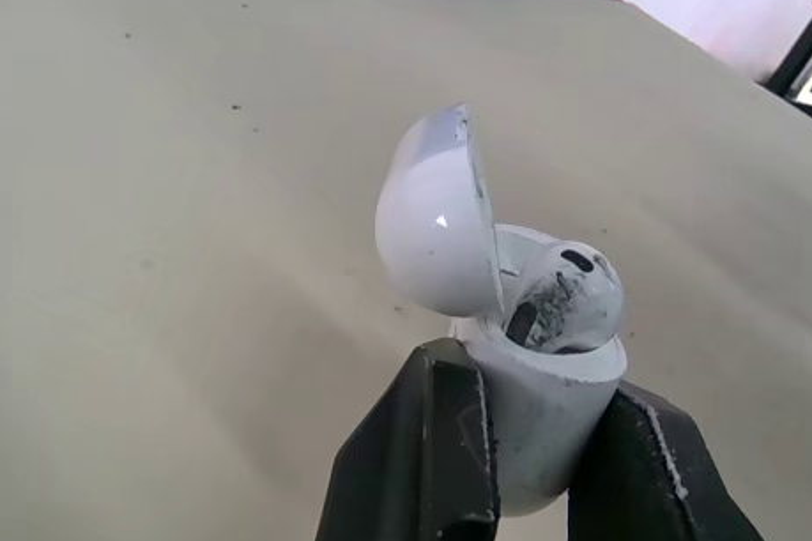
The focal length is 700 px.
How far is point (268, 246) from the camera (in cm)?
17.9
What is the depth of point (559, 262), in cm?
8.1
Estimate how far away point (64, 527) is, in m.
0.109
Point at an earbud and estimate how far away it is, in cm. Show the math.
Pixel: (565, 306)
Endpoints: (560, 352), (571, 243)
Apparent size = √((571 - 560)² + (352 - 243)²) = 110 px
True size ≈ 1.3 cm
Depth = focal length × true size / apparent size = 700 × 1.3 / 110 = 8.3 cm
